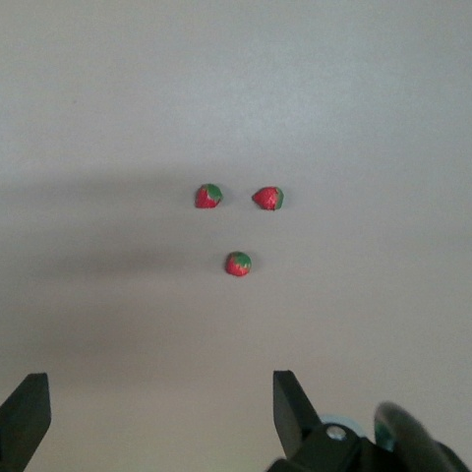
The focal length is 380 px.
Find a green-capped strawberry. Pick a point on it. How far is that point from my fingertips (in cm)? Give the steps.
Where the fingertips would meet: pixel (162, 376), depth ≈ 16.4 cm
Green-capped strawberry: pixel (207, 196), depth ≈ 48.6 cm
Ahead = object depth - fingertip depth = 48.6 - 16.4 = 32.2 cm
Right of the fingertips ≈ 3.7 cm
Down from the fingertips ≈ -11.2 cm
Total distance = sqrt(ahead^2 + right^2 + down^2) = sqrt(32.2^2 + 3.7^2 + (-11.2)^2) = 34.3 cm
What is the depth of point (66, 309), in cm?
55.8
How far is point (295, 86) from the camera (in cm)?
46.9
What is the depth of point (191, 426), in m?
0.605
